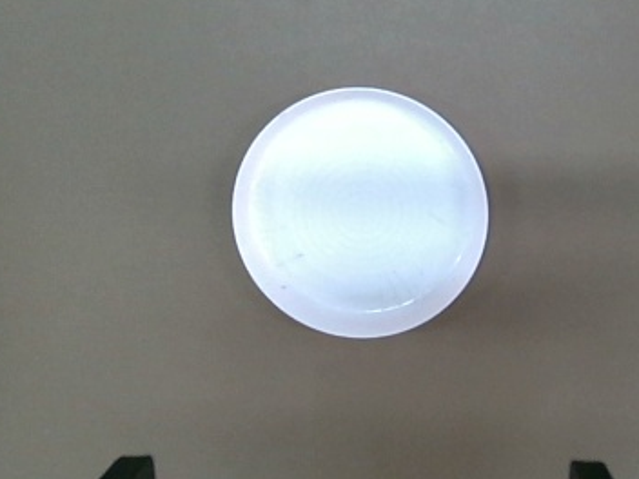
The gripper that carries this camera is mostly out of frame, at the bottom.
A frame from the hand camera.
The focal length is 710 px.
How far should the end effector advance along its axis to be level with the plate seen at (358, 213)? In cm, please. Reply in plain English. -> Measured along the approach axis, the fingertips are short of the plate seen at (358, 213) by 36.4cm.
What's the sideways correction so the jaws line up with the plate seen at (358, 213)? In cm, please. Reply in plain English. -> The left-right offset of the plate seen at (358, 213) with respect to the end effector is 2.7cm left.
